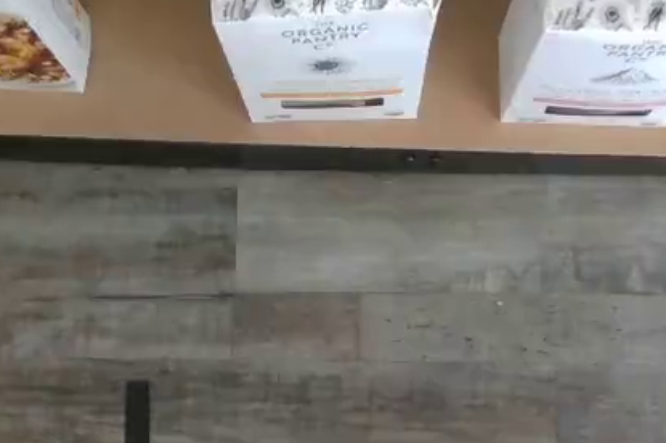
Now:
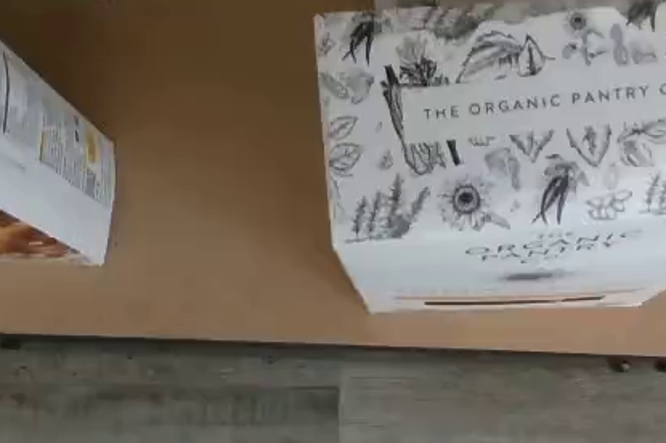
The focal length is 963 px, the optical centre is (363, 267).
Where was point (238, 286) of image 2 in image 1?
[169, 106]
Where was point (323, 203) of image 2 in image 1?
[223, 55]
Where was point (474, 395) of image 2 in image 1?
[325, 193]
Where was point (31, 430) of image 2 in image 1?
[31, 216]
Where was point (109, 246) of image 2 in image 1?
[87, 83]
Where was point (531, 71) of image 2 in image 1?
out of view
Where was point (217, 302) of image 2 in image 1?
[156, 116]
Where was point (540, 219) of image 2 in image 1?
[312, 11]
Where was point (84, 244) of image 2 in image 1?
[73, 73]
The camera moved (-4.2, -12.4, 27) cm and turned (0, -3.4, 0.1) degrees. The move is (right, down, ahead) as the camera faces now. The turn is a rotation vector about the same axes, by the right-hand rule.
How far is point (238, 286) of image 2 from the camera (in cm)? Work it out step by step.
Same point in image 1: (169, 106)
Lens distortion: small
Without the rotation = (169, 106) rotated by (0, 3.4, -0.1) degrees = (228, 108)
Parallax in y = 108 - 286 = -178 px
Pixels from centre = 108 - 267 = -159 px
Depth = (focal length · move down - pixels from centre · move ahead) / parallax = (963 · (-12.4) - (-159) · 27) / (-178) = (-11941.2 - (-4293)) / (-178) = -7648.2 / (-178) = 43.0 cm
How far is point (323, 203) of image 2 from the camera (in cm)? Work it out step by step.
Same point in image 1: (223, 55)
Lens distortion: small
Without the rotation = (223, 55) rotated by (0, 3.4, -0.1) degrees = (281, 57)
Parallax in y = 57 - 203 = -146 px
Pixels from centre = 57 - 267 = -210 px
Depth = (focal length · move down - pixels from centre · move ahead) / parallax = (963 · (-12.4) - (-210) · 27) / (-146) = (-11941.2 - (-5670)) / (-146) = -6271.2 / (-146) = 43.0 cm
